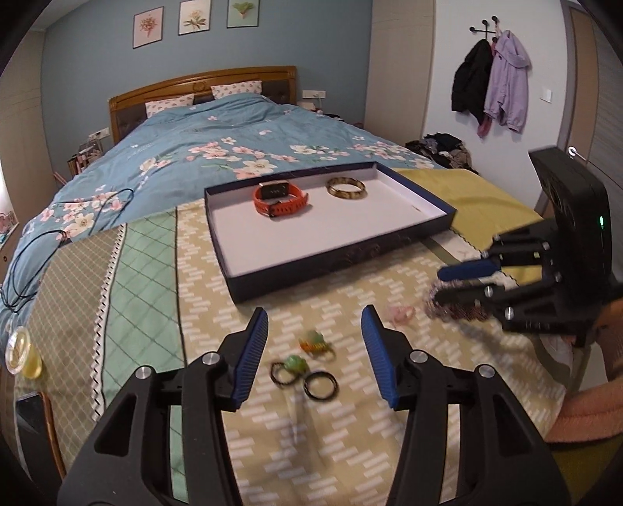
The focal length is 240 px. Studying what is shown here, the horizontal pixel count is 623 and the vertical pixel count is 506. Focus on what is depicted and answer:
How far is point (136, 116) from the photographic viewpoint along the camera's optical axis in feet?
4.615

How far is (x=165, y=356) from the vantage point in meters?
0.145

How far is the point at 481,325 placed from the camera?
17.9 cm

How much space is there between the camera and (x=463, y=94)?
1.166 metres

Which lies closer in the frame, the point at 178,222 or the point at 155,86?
the point at 178,222

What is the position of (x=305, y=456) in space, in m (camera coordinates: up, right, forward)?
(-0.122, -0.005, 0.104)

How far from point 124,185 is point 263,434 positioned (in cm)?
90.0

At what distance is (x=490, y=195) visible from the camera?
16.01 inches

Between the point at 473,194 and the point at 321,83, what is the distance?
2299mm

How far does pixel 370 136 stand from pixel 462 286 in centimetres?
111.9

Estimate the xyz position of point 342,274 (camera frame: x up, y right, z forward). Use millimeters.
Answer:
(-22, 27, 229)

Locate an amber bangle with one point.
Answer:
(345, 188)

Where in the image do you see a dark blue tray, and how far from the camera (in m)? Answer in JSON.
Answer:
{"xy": [331, 268], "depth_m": 0.222}

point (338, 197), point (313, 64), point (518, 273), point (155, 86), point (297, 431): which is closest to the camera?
point (297, 431)

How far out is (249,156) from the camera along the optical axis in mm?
659

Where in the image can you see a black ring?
[320, 385]

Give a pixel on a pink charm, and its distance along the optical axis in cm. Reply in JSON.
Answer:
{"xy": [401, 313], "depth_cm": 19.3}

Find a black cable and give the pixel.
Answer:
(60, 231)

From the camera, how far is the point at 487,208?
367 mm

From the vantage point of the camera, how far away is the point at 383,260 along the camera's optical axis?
24.5 centimetres

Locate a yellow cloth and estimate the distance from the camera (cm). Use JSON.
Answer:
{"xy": [467, 194], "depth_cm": 40.3}

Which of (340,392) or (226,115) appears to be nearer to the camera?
(340,392)

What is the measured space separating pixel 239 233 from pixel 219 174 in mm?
333
